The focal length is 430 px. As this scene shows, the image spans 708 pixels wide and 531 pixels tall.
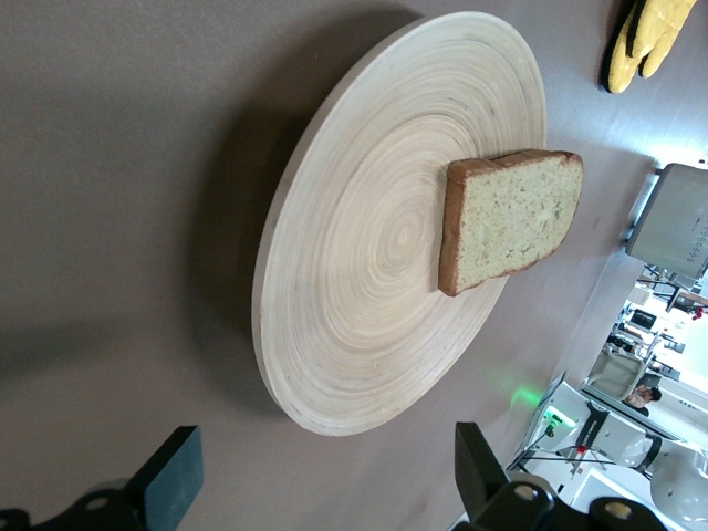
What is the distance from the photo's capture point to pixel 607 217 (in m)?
0.857

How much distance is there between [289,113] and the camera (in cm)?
22.4

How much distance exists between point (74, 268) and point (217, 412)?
136 millimetres

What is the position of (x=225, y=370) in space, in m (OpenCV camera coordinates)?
(-0.082, 0.061, 0.264)

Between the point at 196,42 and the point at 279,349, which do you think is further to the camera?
the point at 279,349

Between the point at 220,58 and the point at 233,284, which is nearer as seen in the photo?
the point at 220,58

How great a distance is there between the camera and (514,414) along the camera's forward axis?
0.986 m

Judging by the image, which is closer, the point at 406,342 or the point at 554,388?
the point at 406,342

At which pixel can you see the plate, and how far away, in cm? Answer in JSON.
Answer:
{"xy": [365, 277], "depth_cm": 31.0}

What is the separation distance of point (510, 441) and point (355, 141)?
1.068 meters

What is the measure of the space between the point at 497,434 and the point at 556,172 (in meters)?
0.734

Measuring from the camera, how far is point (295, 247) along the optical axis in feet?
0.730

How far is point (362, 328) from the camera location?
0.325 metres

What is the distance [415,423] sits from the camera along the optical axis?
21.09 inches

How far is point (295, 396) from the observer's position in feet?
0.854

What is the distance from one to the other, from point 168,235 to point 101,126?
55 mm

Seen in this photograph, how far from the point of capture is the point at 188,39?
0.568ft

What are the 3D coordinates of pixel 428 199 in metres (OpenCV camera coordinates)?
(0.054, -0.054, 0.327)

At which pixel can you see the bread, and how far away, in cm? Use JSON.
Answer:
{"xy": [511, 219], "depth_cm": 36.1}
